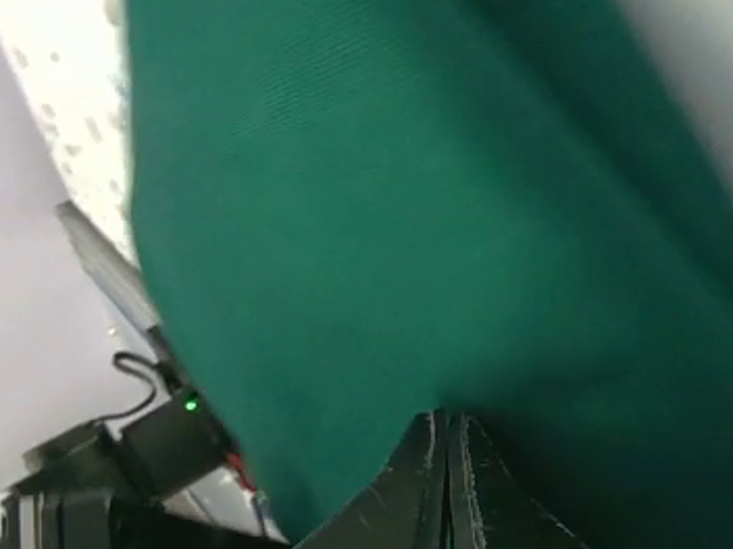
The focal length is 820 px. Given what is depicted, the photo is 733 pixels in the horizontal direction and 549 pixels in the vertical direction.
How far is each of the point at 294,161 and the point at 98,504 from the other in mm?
104

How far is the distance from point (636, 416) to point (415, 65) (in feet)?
0.216

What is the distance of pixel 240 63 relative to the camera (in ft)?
0.544

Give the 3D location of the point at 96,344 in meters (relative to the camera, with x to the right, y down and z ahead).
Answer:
(-0.280, 0.074, 0.885)

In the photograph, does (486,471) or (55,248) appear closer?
(486,471)

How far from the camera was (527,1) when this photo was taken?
0.139 meters

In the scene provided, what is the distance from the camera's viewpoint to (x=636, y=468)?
127 mm

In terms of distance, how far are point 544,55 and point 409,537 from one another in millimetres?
86

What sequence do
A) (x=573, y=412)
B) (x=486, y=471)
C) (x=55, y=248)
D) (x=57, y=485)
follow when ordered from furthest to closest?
(x=55, y=248) > (x=57, y=485) > (x=573, y=412) > (x=486, y=471)

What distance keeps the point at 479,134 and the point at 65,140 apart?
21.78 inches

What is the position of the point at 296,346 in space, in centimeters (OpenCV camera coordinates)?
(-1.6, 1.6, 18.9)

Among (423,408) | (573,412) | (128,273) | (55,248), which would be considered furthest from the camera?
(55,248)

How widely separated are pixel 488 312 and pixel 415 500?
0.043m

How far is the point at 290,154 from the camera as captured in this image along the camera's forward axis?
0.164 metres

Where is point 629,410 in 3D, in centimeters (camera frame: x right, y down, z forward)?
(4.2, 2.1, 12.5)

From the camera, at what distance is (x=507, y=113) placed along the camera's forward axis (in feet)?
0.418

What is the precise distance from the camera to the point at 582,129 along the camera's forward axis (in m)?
0.132

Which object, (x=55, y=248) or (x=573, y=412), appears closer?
(x=573, y=412)

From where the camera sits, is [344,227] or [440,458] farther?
[344,227]

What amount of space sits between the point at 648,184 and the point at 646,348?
2.9 centimetres

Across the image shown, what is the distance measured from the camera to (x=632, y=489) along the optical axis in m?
0.128

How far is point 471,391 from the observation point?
0.141 meters

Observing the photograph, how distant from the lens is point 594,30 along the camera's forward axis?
0.137 metres
